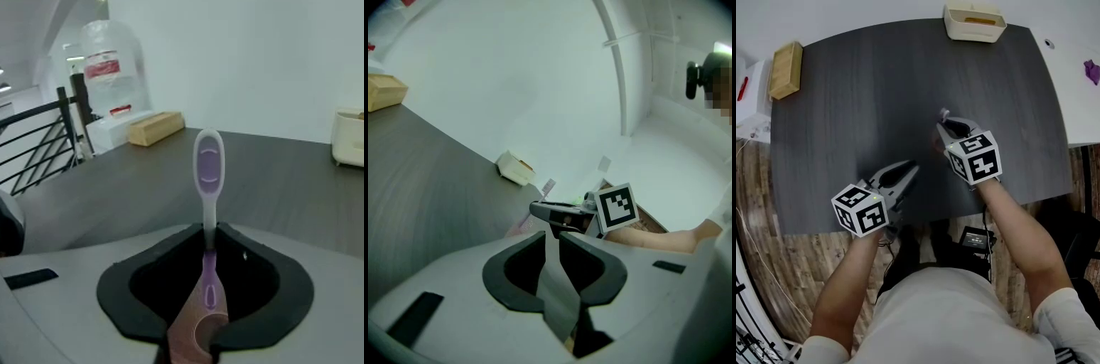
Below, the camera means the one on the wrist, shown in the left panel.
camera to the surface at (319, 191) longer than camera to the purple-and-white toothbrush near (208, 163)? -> Yes.
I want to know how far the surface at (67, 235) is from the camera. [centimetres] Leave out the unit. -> 31.7
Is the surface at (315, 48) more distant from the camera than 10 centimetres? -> Yes.
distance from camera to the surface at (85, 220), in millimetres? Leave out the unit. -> 347
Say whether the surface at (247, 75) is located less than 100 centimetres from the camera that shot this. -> Yes.
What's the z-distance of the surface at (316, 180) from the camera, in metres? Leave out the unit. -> 0.297
